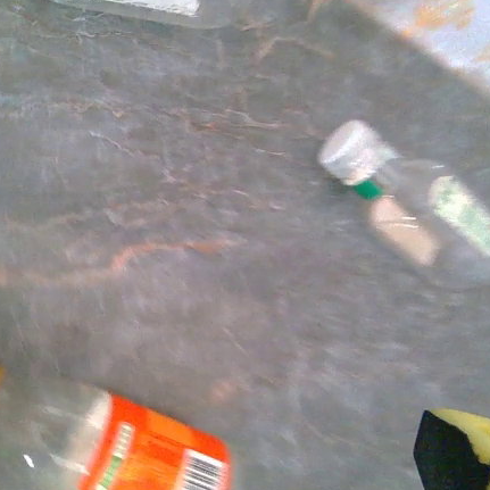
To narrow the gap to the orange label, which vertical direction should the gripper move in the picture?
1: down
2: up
1: down

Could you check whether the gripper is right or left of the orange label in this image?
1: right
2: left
1: right

